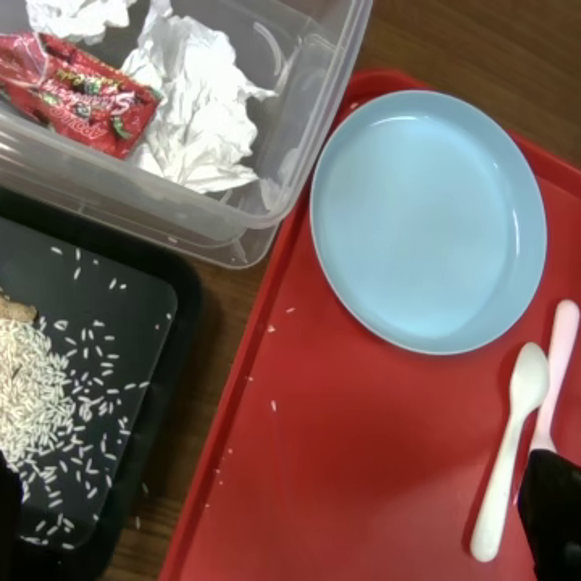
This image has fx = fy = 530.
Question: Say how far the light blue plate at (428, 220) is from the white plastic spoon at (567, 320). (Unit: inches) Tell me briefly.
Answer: I get 5.3 in.

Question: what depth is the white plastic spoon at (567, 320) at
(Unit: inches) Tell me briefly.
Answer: Looks like 15.6 in.

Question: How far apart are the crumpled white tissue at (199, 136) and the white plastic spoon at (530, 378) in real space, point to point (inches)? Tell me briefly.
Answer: Looks like 11.3 in.

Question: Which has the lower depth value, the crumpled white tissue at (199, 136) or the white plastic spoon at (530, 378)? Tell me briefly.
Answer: The crumpled white tissue is closer.

